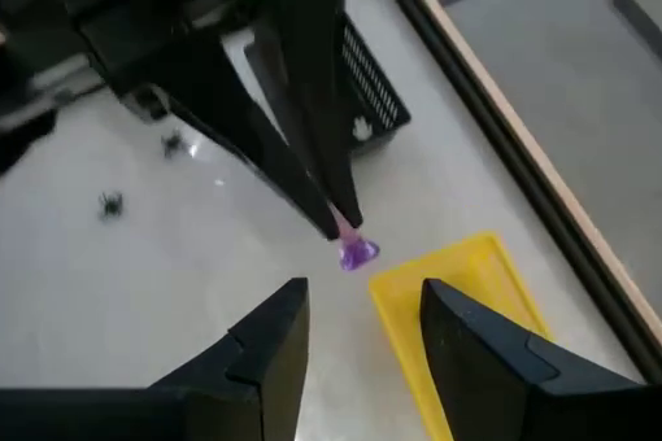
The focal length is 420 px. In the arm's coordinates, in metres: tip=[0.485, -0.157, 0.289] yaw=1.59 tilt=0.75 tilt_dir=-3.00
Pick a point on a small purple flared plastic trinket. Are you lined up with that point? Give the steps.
Small purple flared plastic trinket: pixel (358, 252)
Going straight down, the gripper lands at: (383, 371)
Gap right in the image ≈ -0.006 m
Gap up in the image ≈ 0.022 m
Image right, in the arm's axes = (cos(yaw), sin(yaw)) = (cos(1.59), sin(1.59)) = (-0.019, 1.000)
Image up, in the arm's axes = (-sin(yaw), cos(yaw)) = (-1.000, -0.019)
Move = gap right · image right + gap up · image up = -0.006 · (-0.019, 1.000) + 0.022 · (-1.000, -0.019) = (-0.022, -0.006) m
Target = tip + move = (0.485, -0.157) + (-0.022, -0.006) = (0.463, -0.163) m
Distance to move = √((-0.022)² + (-0.006)²) = 0.023 m
Lined up (within 0.02 m)? 0.023 ≥ 0.02, so no
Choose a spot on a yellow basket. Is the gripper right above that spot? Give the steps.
Yellow basket: pixel (471, 265)
Going straight down, the gripper lands at: (383, 371)
Gap right in the image ≈ 0.082 m
Gap up in the image ≈ 0.087 m
Image right, in the arm's axes = (cos(yaw), sin(yaw)) = (cos(1.59), sin(1.59)) = (-0.019, 1.000)
Image up, in the arm's axes = (-sin(yaw), cos(yaw)) = (-1.000, -0.019)
Move = gap right · image right + gap up · image up = 0.082 · (-0.019, 1.000) + 0.087 · (-1.000, -0.019) = (-0.089, 0.080) m
Target = tip + move = (0.485, -0.157) + (-0.089, 0.080) = (0.396, -0.077) m
Distance to move = √((-0.089)² + 0.080²) = 0.120 m
Lined up (within 0.02 m)? 0.120 ≥ 0.02, so no
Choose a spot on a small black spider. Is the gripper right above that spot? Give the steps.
Small black spider: pixel (110, 200)
Going straight down, the gripper lands at: (383, 371)
Gap right in the image ≈ -0.276 m
Gap up in the image ≈ 0.169 m
Image right, in the arm's axes = (cos(yaw), sin(yaw)) = (cos(1.59), sin(1.59)) = (-0.019, 1.000)
Image up, in the arm's axes = (-sin(yaw), cos(yaw)) = (-1.000, -0.019)
Move = gap right · image right + gap up · image up = -0.276 · (-0.019, 1.000) + 0.169 · (-1.000, -0.019) = (-0.164, -0.279) m
Target = tip + move = (0.485, -0.157) + (-0.164, -0.279) = (0.321, -0.436) m
Distance to move = √((-0.164)² + (-0.279)²) = 0.324 m
Lined up (within 0.02 m)? 0.324 ≥ 0.02, so no
